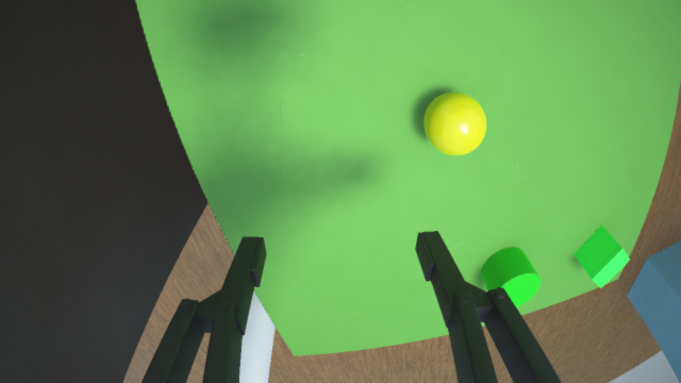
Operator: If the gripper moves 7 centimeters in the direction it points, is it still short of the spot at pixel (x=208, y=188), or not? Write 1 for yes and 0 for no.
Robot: 1
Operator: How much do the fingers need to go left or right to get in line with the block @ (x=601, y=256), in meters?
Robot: right 0.296
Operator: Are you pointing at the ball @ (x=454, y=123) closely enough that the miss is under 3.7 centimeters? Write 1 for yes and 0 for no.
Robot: 0
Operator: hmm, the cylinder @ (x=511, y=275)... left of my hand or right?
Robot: right
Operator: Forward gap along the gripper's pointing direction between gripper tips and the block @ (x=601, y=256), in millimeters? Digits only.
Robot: 69
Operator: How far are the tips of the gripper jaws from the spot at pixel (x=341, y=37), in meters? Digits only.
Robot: 0.132
